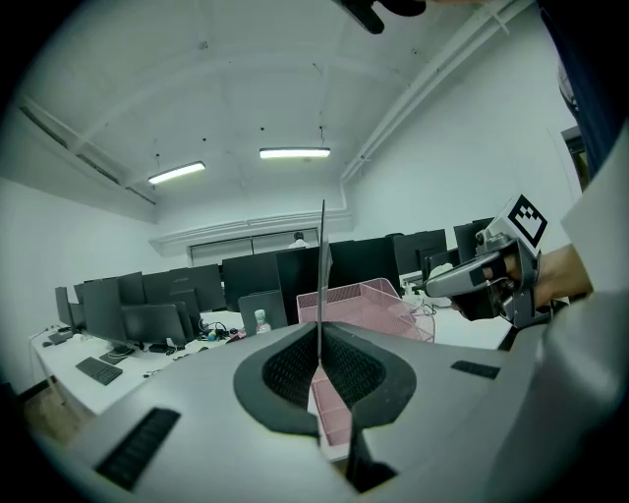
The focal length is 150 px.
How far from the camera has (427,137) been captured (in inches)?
58.02

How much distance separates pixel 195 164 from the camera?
175.0 cm

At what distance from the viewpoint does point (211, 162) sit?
2401 mm

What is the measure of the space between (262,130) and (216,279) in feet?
8.480

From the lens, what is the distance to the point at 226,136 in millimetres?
1940

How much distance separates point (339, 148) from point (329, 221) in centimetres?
175.4

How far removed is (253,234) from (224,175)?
156.5 centimetres

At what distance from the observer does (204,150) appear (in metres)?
2.064

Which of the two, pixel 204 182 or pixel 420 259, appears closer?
pixel 420 259

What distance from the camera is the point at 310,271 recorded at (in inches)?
21.94

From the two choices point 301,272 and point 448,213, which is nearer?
point 301,272

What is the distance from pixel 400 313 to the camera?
0.943 feet

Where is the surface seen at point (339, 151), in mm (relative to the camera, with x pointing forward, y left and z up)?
(2975, -547, 2267)

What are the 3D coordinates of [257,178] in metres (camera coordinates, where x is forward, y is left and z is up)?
(3.152, 1.375, 1.724)

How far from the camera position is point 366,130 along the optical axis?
2379 millimetres

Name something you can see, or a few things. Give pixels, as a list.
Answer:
- notebook [322, 265]

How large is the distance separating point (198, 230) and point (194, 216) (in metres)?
0.389

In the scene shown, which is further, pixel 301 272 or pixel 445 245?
pixel 445 245
